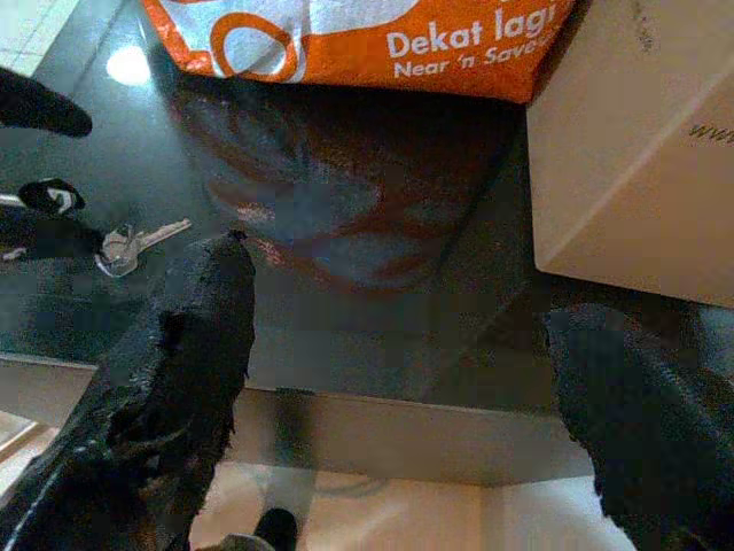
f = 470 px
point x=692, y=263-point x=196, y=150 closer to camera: point x=692, y=263
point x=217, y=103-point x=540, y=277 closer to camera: point x=540, y=277
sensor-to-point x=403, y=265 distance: 28 cm
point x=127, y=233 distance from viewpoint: 26 cm
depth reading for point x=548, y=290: 28 cm
